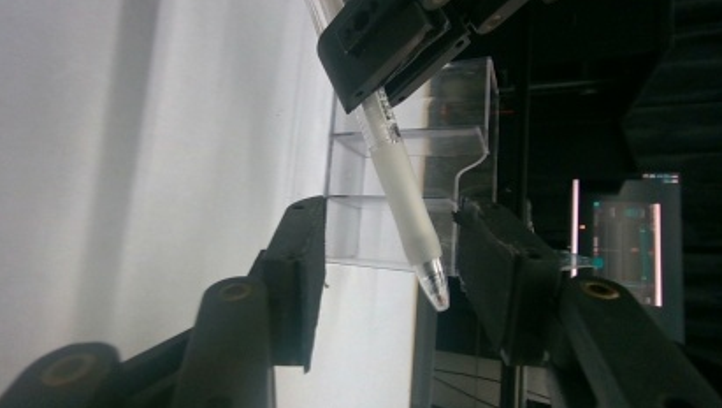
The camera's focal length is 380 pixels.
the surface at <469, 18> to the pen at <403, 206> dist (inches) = 2.7
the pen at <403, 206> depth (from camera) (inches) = 4.7
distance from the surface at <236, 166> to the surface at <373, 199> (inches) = 3.5
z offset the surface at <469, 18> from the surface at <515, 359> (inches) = 2.1
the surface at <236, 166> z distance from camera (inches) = 7.0
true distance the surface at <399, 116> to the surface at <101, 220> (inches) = 6.6
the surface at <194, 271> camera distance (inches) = 6.1
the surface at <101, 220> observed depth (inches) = 4.7
